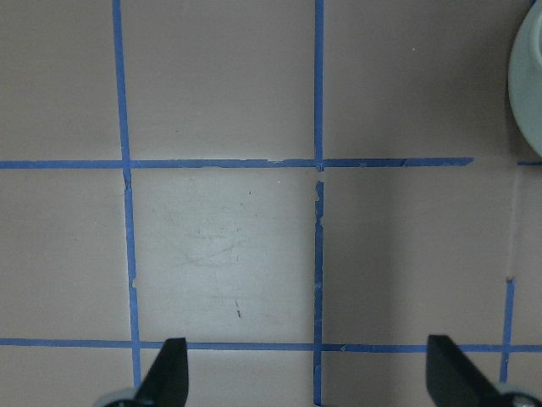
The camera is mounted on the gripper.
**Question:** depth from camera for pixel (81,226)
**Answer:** 497 mm

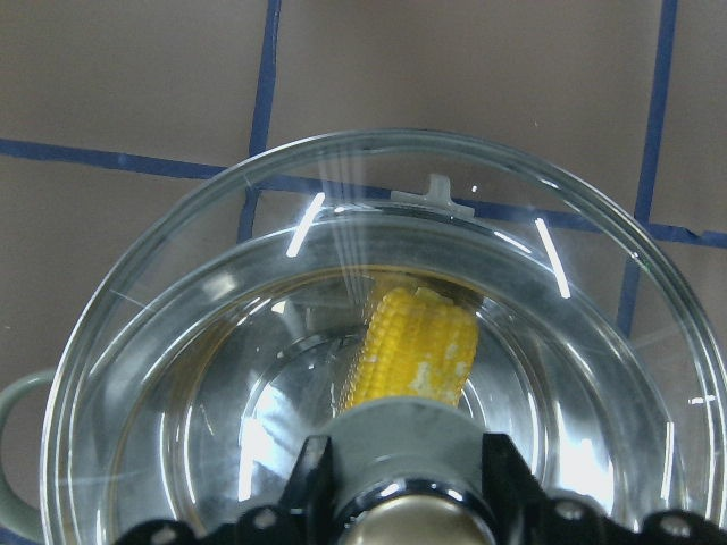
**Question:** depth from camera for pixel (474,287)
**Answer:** 224 mm

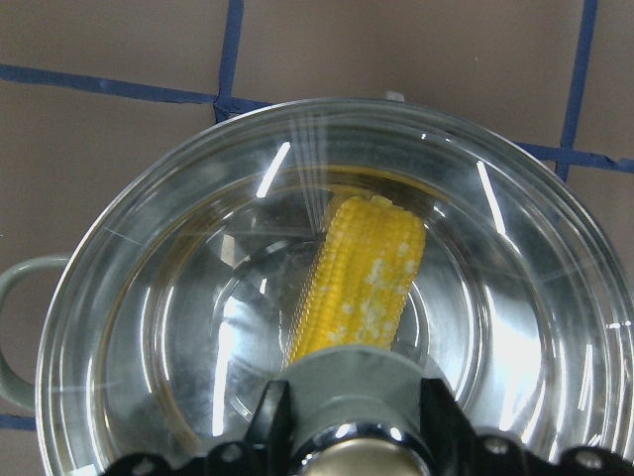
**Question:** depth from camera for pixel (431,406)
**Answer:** 140 mm

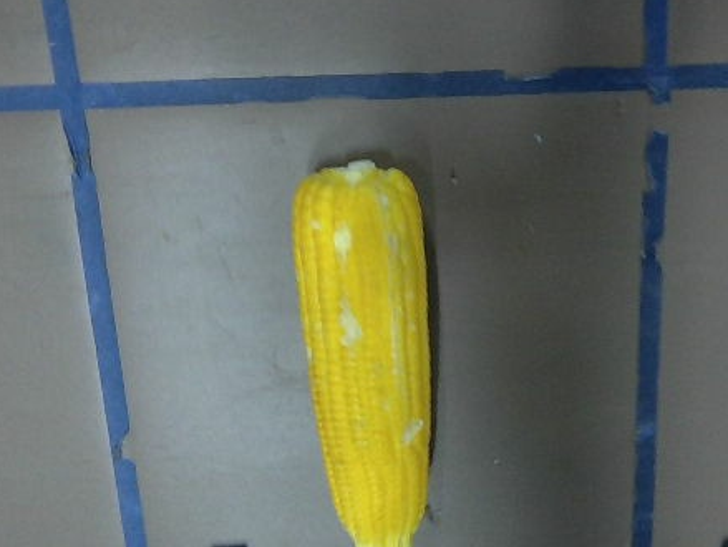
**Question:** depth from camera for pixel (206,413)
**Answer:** 350 mm

